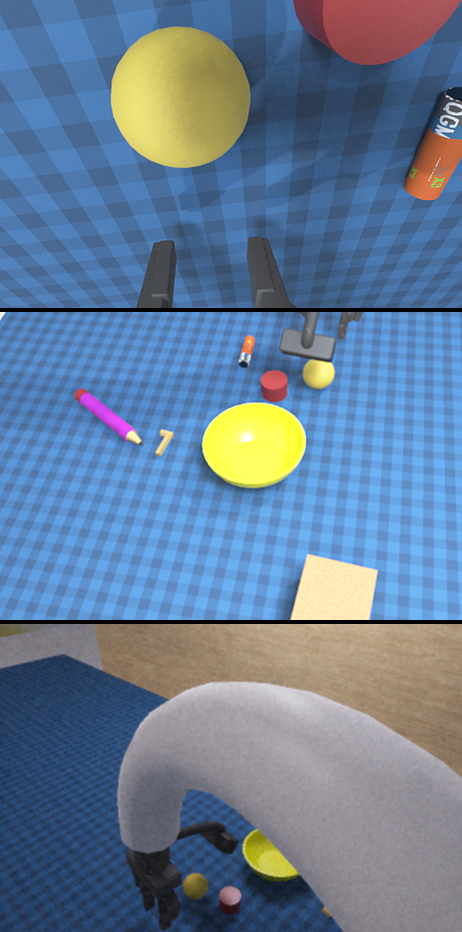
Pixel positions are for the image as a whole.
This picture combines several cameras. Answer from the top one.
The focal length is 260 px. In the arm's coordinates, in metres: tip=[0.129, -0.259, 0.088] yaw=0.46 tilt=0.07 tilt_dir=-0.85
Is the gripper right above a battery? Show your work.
Battery: at (446, 141)
Going straight down, the gripper lands at: (209, 213)
Error right in the picture ≈ 0.093 m
Error up in the picture ≈ 0.051 m
Picture right, in the arm's axes = (cos(yaw), sin(yaw)) = (cos(0.46), sin(0.46)) = (0.896, 0.444)
Picture up, in the arm's axes = (-sin(yaw), cos(yaw)) = (-0.444, 0.896)
Move = error right * picture right + error up * picture up = 0.093 * (0.896, 0.444) + 0.051 * (-0.444, 0.896) = (0.061, 0.087) m
New position = tip + move = (0.129, -0.259) + (0.061, 0.087) = (0.190, -0.172) m
Distance to move = sqrt(0.061^2 + 0.087^2) = 0.106 m
Lined up (within 0.02 m)? 0.106 >= 0.02, so no
